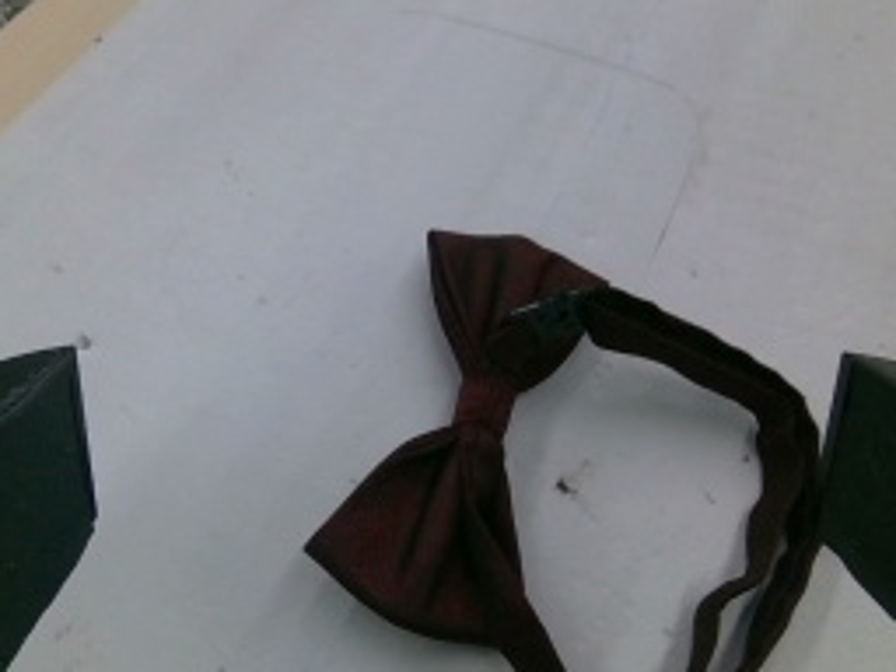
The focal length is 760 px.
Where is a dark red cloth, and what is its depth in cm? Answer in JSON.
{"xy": [414, 544], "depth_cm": 18.9}
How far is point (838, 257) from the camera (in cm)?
24.5
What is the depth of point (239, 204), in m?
0.272
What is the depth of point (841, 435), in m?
0.092
